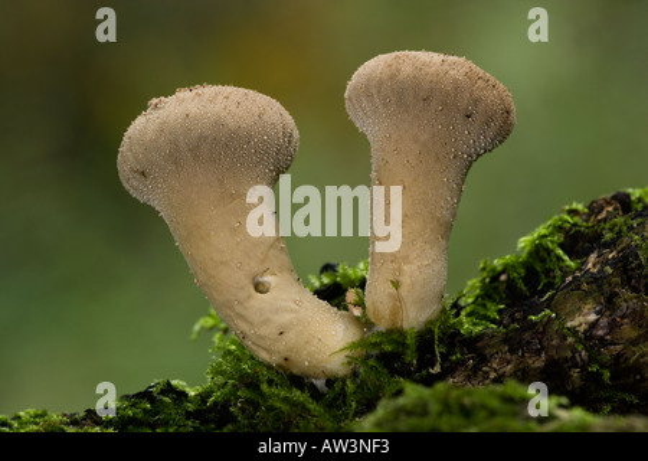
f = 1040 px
Please compute the straight-line distance between the puffball mushroom at [213, 215] and the mushroom cap at [206, 143].
Answer: 1.5 cm
Tell me the distance from the viewpoint to the puffball mushroom at [213, 215].
(1) 43.9 cm
(2) 92.7 cm
(3) 9.9 cm
(4) 20.8 cm
Answer: 4
What's the camera depth reading for the mushroom cap at [206, 143]?
(1) 67.8 cm
(2) 20.3 cm
(3) 37.1 cm
Answer: 2
So how far away from us is the point at [483, 91] in this picture?
(1) 12.2 cm
(2) 20.4 cm
Answer: 2
How far does the point at [133, 151] lie from the point of view of this shot?
(1) 13.5 cm
(2) 8.8 cm
(3) 20.8 cm
(4) 5.7 cm
Answer: 3
The point at [157, 170] closer than 10 cm to the lens?
(1) Yes
(2) No
Answer: 2
At what distance from the camera does the point at [592, 307] appear?
(1) 20.2 cm
(2) 9.3 cm
Answer: 1
For the log: distance between the point at [483, 91] and the point at [592, 307]?
(1) 7.9 cm
(2) 13.1 cm
(3) 21.7 cm
(4) 4.7 cm
Answer: 4
